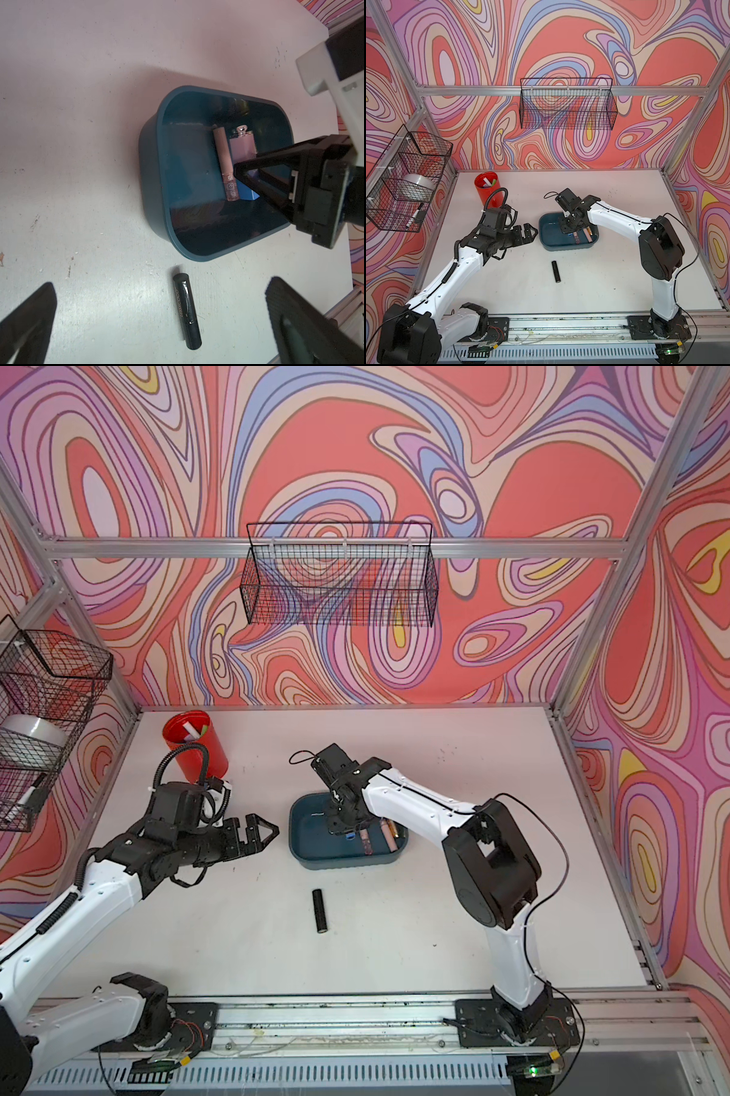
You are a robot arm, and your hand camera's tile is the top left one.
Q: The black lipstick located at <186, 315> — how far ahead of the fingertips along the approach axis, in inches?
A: 3.4
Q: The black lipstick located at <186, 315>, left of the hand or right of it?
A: right
